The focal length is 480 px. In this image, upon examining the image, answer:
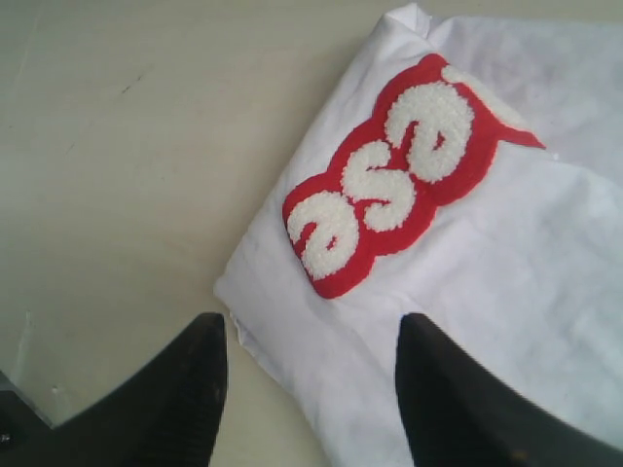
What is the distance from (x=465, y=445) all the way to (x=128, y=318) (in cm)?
40.1

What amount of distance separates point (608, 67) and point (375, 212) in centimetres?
12.9

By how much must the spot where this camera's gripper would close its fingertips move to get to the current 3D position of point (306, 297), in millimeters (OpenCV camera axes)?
(-3, 10, 133)

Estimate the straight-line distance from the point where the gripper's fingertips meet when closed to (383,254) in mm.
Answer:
113

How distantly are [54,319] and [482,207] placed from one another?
472mm

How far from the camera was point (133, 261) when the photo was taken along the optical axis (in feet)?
1.448

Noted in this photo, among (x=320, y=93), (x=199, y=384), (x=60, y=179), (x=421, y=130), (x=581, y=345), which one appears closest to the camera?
(x=199, y=384)

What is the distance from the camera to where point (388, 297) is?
0.224 metres

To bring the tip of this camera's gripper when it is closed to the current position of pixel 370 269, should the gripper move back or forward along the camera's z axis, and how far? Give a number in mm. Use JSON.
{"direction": "forward", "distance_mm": 109}

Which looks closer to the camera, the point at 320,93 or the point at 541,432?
the point at 541,432

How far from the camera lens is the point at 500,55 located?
10.35 inches

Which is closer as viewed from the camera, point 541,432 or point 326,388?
point 541,432

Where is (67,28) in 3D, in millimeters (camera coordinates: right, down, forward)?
(-336, -259, 674)

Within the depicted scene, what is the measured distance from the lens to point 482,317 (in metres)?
0.206

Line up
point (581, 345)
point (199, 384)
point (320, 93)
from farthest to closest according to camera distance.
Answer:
point (320, 93), point (581, 345), point (199, 384)

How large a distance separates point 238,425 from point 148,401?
0.266 meters

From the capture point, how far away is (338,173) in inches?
9.90

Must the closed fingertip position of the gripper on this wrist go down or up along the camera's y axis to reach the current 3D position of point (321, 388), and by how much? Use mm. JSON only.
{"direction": "down", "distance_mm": 51}

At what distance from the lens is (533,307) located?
0.195m

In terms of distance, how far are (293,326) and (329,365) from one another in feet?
0.100

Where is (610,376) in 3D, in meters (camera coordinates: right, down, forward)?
(0.110, 0.059, 0.178)

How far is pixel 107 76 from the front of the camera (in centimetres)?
56.1

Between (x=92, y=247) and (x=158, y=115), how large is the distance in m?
0.151

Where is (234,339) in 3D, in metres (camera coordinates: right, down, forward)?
(-0.053, 0.087, 0.338)

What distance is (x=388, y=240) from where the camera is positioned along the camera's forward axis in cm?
22.6

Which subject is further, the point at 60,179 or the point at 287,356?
the point at 60,179

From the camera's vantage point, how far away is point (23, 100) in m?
0.713
